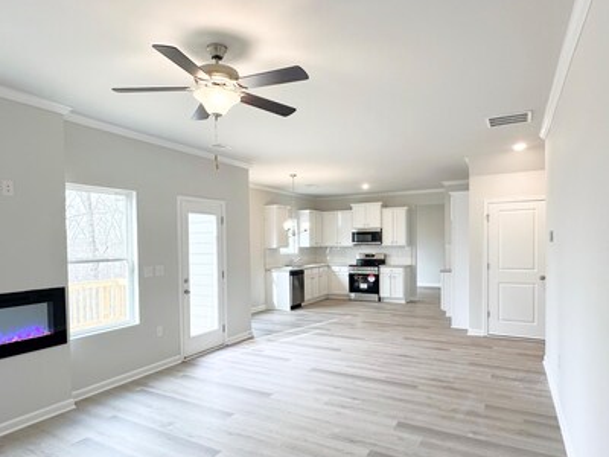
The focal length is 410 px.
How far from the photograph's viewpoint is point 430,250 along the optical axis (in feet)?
36.4

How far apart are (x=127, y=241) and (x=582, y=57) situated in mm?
4062

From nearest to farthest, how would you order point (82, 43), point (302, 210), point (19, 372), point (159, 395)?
point (82, 43), point (19, 372), point (159, 395), point (302, 210)

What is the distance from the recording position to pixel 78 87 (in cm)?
313

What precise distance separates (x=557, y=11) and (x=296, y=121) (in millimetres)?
2282

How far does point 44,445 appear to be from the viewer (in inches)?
110

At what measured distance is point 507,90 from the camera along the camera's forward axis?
3479 mm

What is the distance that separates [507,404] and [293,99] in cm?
323

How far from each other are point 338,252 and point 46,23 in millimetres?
9011

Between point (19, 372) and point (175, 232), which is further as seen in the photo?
point (175, 232)

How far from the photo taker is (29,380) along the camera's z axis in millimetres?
3191

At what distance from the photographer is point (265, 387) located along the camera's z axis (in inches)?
157

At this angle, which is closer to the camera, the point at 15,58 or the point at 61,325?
the point at 15,58

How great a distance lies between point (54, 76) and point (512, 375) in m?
5.02

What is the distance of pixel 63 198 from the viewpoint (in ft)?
11.5

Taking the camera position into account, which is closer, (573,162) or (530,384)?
(573,162)

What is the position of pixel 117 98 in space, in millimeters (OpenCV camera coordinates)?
(-1566, -1072, 3382)

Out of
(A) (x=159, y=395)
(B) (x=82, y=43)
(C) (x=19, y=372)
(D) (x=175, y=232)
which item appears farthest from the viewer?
(D) (x=175, y=232)

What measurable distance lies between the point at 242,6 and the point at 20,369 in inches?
126

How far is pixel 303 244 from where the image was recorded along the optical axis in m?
9.99

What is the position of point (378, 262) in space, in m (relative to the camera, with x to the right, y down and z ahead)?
(1.74, 0.87, 9.97)

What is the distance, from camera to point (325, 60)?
2808 mm

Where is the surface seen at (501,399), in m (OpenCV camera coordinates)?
(1.76, 1.56, 3.71)
